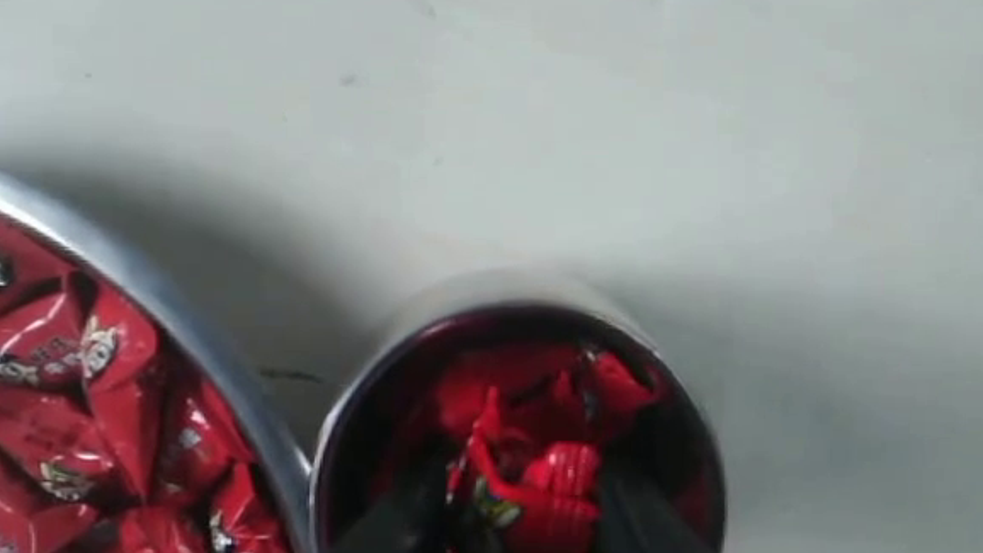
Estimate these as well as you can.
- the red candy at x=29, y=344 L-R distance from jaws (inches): 4.2 to the left
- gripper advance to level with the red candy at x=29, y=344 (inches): 2.7
